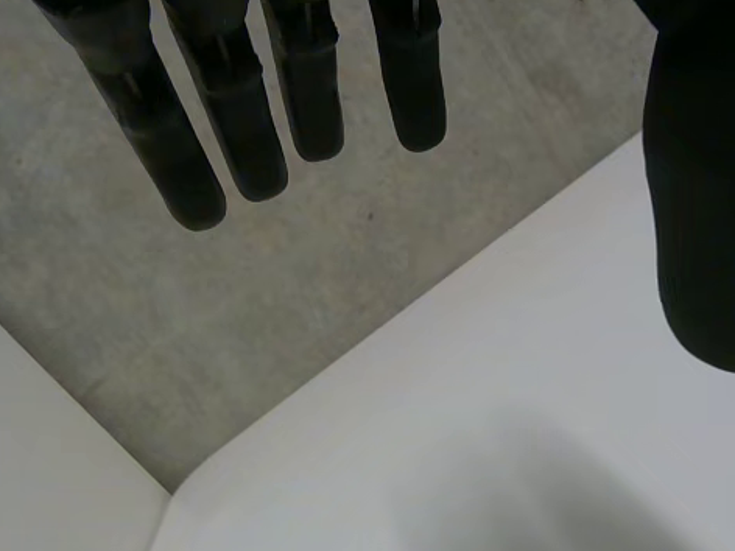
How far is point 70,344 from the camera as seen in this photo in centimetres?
64.3

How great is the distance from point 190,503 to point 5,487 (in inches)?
6.49

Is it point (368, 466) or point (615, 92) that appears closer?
point (368, 466)

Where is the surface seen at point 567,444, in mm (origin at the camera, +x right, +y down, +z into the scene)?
(96, 81, 284)

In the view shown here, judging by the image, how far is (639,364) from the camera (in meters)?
0.299

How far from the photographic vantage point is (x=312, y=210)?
0.643m

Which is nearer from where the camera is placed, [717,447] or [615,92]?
[717,447]

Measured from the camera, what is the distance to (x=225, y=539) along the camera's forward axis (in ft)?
1.499

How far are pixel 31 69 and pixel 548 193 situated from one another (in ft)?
1.717

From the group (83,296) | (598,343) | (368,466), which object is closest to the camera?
(598,343)

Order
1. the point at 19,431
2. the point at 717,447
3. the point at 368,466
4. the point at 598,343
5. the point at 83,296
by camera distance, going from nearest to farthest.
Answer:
the point at 717,447 < the point at 598,343 < the point at 368,466 < the point at 19,431 < the point at 83,296

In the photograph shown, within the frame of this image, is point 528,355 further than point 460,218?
No

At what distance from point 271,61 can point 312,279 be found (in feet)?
0.722

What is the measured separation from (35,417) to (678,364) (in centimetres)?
53.5

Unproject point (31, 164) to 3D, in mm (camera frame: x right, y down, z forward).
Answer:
(-320, -106, 609)

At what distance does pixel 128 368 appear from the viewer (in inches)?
25.74

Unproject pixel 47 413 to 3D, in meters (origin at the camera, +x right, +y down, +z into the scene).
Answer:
(-0.299, 0.130, 0.583)

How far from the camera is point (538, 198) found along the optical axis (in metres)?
0.663

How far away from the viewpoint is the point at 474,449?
333 millimetres

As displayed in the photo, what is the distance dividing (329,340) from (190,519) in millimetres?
226

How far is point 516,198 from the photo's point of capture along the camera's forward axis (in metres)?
0.662

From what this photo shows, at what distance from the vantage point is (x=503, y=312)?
470 mm

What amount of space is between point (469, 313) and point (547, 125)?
25.9 cm
